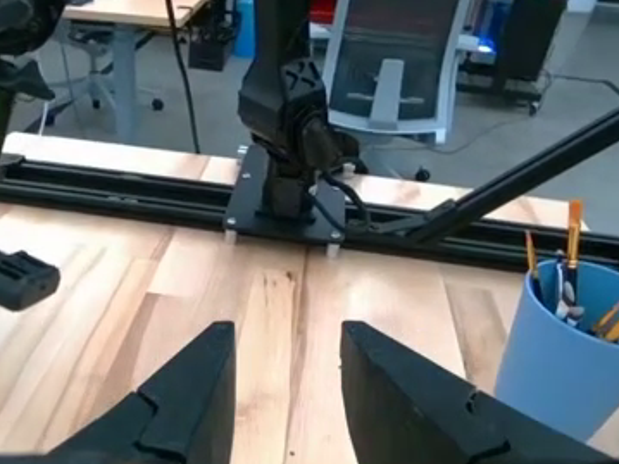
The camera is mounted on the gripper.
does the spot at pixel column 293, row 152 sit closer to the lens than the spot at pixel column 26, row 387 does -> no
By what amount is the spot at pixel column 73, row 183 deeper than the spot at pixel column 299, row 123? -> 10.5 centimeters
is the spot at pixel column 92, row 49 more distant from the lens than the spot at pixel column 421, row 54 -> yes
